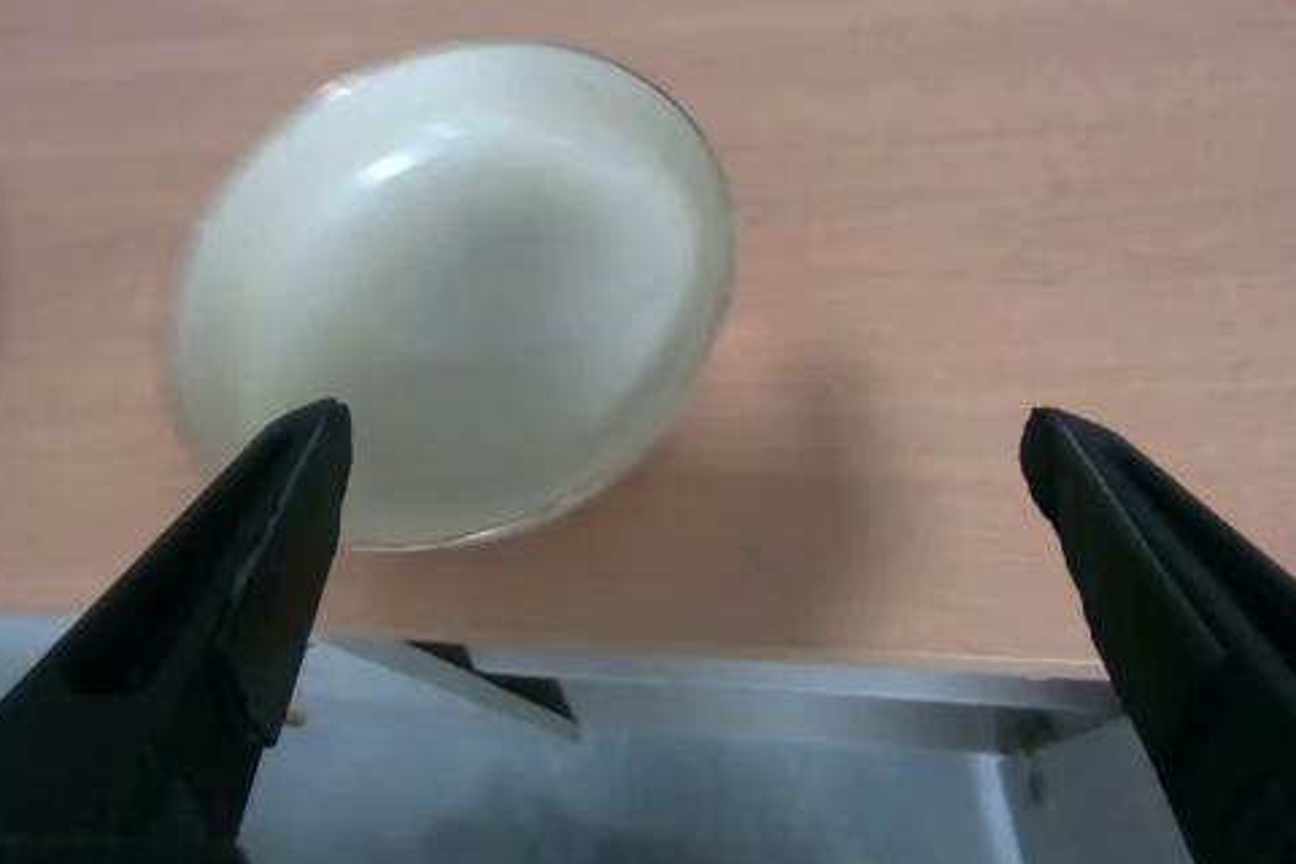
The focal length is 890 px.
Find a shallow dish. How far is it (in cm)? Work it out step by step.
Location: (457, 292)
Edges: (176, 297), (727, 297)
Span in pixels = 727 − 176 = 551 px
Actual span ≈ 14.4 cm
Depth = focal length × actual span ÷ span in pixels = 890 × 14.4 ÷ 551 = 23.3 cm
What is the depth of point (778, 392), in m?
0.223
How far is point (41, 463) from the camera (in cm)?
26.0
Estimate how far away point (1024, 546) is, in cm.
20.0
